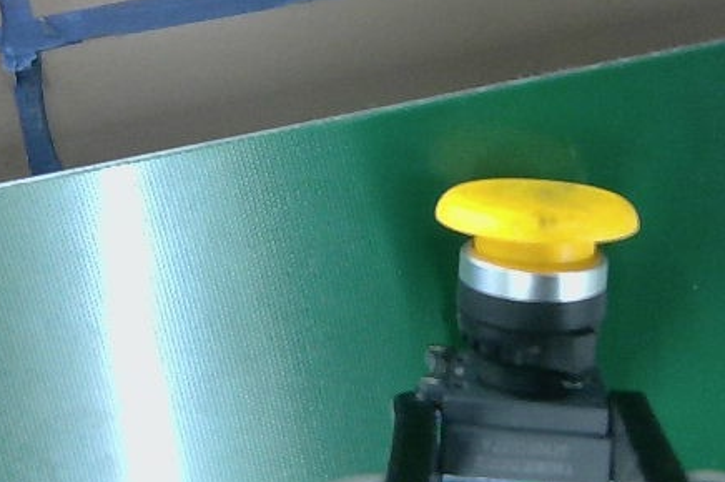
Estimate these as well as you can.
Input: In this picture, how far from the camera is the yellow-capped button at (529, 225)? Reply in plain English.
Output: The yellow-capped button at (529, 225) has a depth from the camera of 6.0 in.
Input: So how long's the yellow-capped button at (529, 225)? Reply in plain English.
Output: Physically, the yellow-capped button at (529, 225) is about 1.6 in in length.
